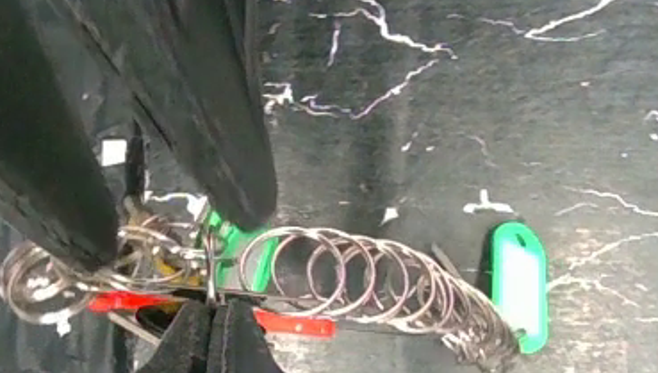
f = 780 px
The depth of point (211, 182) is 11 centimeters.
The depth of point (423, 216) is 29 centimeters.
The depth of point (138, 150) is 31 centimeters.
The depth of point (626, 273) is 28 centimeters.
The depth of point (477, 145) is 29 centimeters.
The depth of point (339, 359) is 29 centimeters.
